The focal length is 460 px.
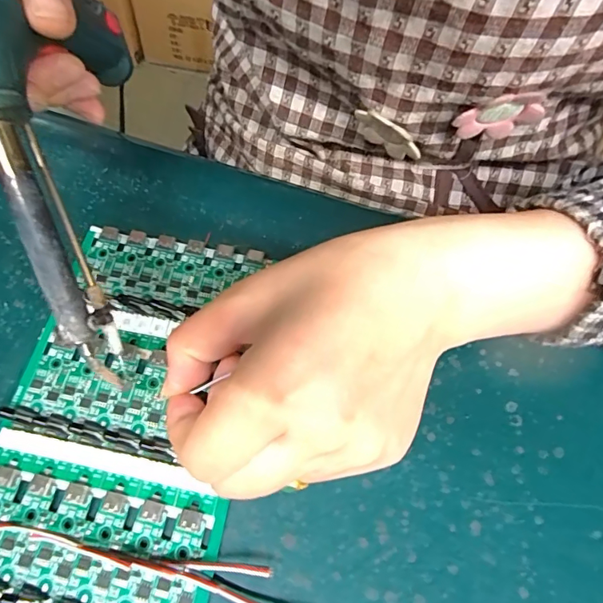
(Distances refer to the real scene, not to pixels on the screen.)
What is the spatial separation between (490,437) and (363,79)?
0.171 meters

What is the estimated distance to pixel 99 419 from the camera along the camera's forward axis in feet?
0.631

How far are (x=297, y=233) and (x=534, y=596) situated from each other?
18.5 cm

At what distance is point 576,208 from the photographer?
19.2 centimetres

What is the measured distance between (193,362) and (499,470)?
0.441 ft

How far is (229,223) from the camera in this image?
0.250 m

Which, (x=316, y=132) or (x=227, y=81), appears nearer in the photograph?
(x=316, y=132)

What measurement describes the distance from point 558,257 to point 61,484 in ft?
0.725

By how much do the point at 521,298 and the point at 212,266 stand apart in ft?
0.461

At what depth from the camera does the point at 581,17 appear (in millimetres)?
177

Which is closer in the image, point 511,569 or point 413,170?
point 511,569

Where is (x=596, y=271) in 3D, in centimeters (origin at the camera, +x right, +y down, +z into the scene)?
(10.9, -1.1, 18.8)

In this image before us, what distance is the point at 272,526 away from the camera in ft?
0.599

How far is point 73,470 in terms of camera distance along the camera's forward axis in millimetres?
181

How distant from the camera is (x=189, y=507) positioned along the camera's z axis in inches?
7.09

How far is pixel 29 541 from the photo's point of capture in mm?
167

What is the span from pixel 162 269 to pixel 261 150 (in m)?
0.117

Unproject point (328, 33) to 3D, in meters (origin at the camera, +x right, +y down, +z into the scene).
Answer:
(0.010, -0.117, 0.204)

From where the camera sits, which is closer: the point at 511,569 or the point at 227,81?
the point at 511,569

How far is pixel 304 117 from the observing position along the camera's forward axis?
26.9 cm

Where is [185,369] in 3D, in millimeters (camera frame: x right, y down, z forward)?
(-48, 28, 182)

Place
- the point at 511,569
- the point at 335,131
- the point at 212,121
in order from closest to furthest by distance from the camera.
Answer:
the point at 511,569 < the point at 335,131 < the point at 212,121

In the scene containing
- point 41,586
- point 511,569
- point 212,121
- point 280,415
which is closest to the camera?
point 280,415
